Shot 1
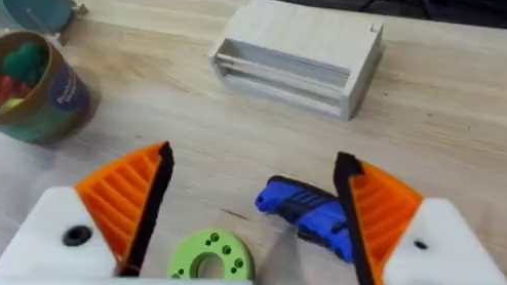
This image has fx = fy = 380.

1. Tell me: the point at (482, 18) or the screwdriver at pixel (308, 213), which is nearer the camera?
the screwdriver at pixel (308, 213)
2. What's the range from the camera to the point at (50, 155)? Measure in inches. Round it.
20 inches
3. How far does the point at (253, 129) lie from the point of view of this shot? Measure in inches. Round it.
18 inches
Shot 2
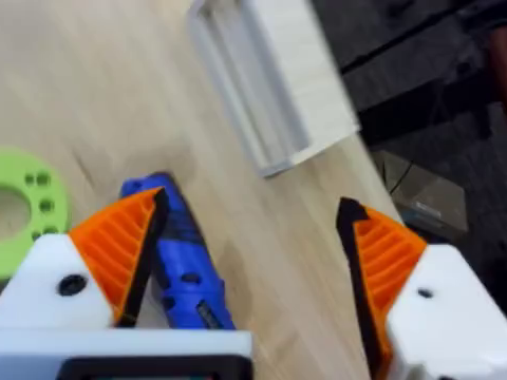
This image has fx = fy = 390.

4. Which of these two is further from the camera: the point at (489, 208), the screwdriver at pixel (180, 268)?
the point at (489, 208)
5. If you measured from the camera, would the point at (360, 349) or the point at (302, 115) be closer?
the point at (302, 115)
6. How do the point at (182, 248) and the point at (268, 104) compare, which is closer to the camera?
the point at (182, 248)
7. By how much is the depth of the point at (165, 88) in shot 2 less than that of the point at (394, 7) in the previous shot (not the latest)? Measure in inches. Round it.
47 inches
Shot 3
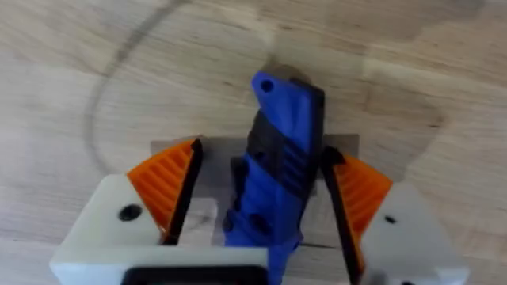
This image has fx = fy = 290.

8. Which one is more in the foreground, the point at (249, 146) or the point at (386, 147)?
the point at (249, 146)
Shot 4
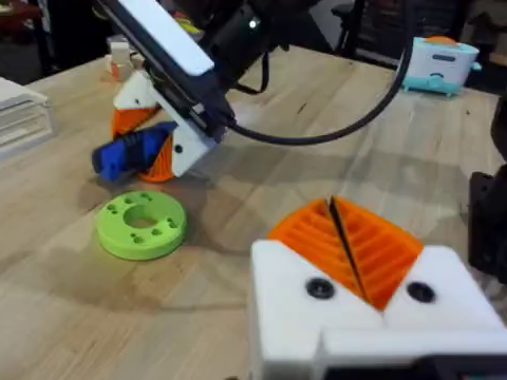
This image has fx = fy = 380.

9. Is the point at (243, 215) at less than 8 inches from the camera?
no
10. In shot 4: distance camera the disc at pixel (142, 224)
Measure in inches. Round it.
16 inches
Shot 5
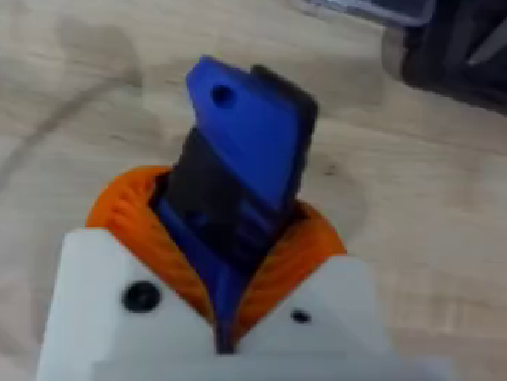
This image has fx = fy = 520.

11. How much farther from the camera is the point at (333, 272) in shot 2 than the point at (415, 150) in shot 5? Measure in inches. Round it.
2 inches
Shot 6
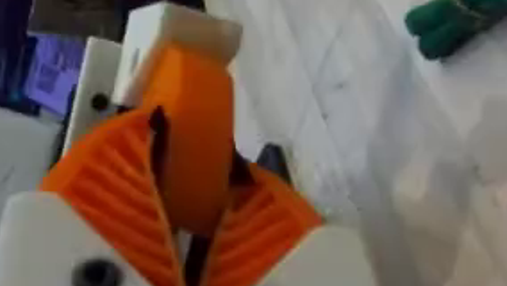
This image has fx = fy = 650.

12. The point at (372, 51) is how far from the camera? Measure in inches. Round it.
17 inches
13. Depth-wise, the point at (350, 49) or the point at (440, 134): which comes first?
the point at (440, 134)
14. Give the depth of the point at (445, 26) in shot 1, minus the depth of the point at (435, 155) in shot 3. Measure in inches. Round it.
10 inches
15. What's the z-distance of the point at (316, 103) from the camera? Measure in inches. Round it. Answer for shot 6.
20 inches
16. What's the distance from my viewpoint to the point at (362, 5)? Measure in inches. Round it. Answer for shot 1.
65 inches
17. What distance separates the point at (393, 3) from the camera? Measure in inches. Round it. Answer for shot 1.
62 inches
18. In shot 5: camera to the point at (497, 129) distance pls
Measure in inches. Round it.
16 inches
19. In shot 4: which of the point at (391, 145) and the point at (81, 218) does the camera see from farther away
the point at (391, 145)
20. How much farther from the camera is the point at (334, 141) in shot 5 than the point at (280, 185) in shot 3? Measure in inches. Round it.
8 inches
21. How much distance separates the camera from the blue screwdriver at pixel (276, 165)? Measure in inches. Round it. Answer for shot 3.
7 inches
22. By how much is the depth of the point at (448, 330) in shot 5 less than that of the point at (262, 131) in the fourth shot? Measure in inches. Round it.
8 inches
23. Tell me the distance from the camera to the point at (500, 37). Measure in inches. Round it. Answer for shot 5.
12 inches
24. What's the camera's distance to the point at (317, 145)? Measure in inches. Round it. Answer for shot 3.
7 inches
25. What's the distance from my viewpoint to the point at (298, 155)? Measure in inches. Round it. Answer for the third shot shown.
7 inches
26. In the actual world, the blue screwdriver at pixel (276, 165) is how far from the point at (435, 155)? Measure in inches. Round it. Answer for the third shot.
5 inches
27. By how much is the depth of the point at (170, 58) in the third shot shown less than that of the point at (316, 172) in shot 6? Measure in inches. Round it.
12 inches
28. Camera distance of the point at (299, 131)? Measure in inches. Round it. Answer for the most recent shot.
20 inches
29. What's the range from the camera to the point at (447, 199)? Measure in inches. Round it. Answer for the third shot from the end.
20 inches
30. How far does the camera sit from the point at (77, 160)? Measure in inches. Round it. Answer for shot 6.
7 inches
